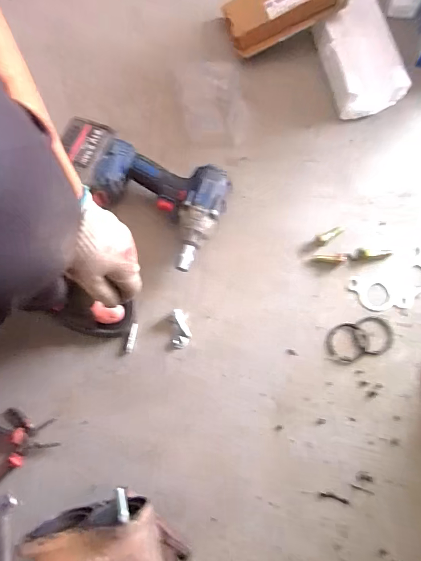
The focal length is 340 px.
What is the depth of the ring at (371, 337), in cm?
54.3
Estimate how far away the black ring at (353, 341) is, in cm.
54.0
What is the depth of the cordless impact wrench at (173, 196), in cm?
54.7
